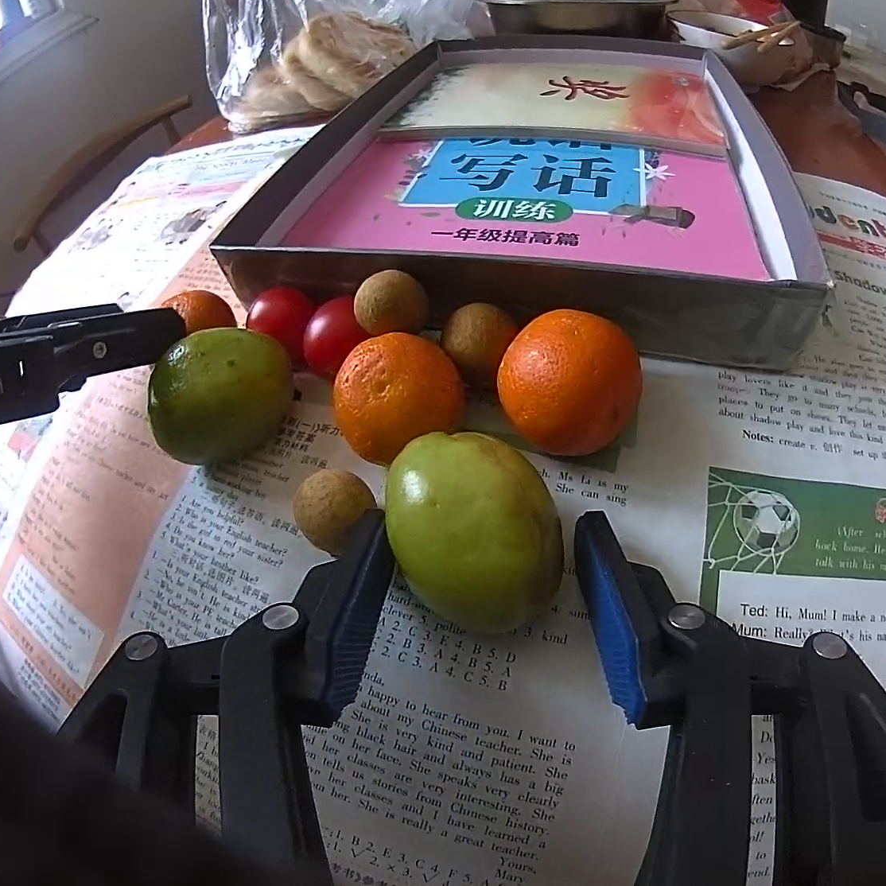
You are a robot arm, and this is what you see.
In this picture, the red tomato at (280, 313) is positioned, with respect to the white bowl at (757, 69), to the left.
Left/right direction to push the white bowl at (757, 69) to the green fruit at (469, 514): left.
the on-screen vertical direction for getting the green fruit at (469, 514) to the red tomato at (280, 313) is up
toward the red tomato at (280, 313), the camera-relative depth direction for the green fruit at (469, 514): farther
